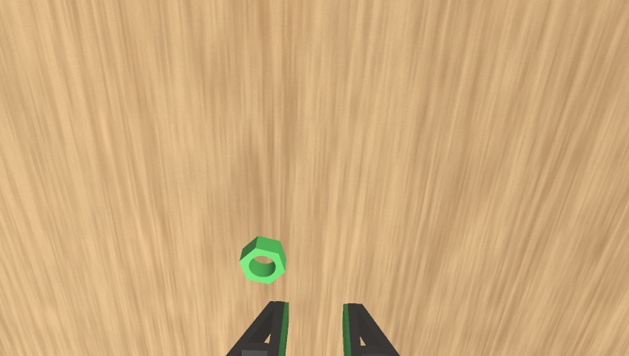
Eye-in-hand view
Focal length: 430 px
Depth reading at the spot at [116, 16], in cm?
=> 16.2cm
From this vantage point, how far off is the spot at [122, 266], in cm?
=> 21.7cm
Ranking the spot at [178, 279] and the spot at [163, 81] by distance from the camera, which comes out farther?
=> The spot at [178, 279]
Say whether the spot at [41, 325] sits closer to the lens than the spot at [203, 55] does.
=> No
Where along the depth axis is the nut seen at [260, 268], counting from the camera, in cm?
=> 21.1cm
For this image, determine the depth of the spot at [199, 325]. In cm, please.
=> 23.5cm
Distance, the nut seen at [260, 268] to the spot at [122, 266], in cm?
=> 7.1cm
